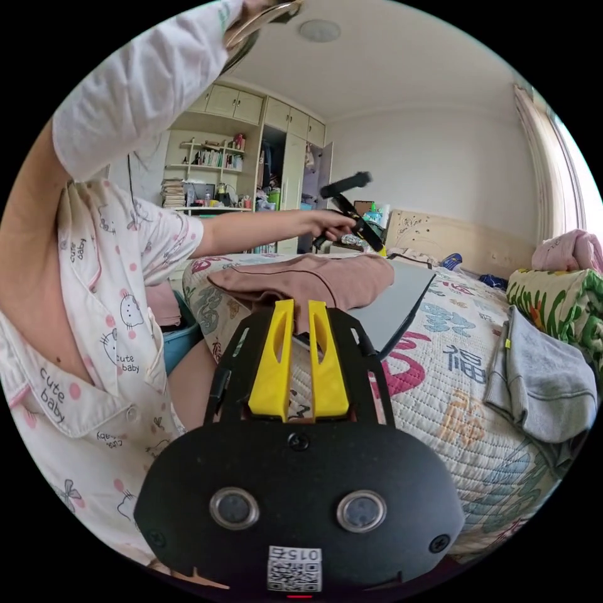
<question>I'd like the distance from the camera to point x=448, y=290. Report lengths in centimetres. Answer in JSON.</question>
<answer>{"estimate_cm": 71}</answer>
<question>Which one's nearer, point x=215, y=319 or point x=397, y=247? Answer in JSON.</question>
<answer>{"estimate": "point x=215, y=319"}</answer>
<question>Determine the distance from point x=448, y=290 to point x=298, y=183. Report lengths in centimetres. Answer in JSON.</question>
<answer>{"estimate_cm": 331}</answer>
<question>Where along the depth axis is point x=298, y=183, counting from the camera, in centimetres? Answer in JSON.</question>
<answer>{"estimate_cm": 295}</answer>
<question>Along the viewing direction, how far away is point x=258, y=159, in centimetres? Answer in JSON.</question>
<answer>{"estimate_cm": 232}</answer>
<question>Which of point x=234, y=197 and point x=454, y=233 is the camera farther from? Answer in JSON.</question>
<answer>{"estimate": "point x=234, y=197"}</answer>
